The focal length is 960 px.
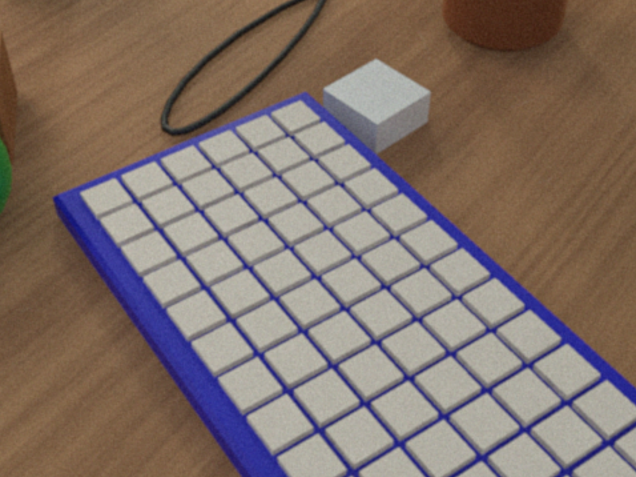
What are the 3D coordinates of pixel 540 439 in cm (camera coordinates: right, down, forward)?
(7.3, 6.6, 32.0)

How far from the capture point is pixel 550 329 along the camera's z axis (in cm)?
35.1

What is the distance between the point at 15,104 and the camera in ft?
1.521

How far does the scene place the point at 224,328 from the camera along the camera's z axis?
13.80 inches

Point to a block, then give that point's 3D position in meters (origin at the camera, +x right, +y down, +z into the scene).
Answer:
(377,104), at (0.027, -0.061, 0.441)

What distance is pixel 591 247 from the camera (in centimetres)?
40.4

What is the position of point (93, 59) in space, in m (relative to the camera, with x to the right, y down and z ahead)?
(-0.116, -0.093, 0.496)

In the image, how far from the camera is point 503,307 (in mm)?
359

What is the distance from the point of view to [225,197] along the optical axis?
0.401 metres

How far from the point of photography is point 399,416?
0.325 meters

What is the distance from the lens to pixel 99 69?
0.489 metres
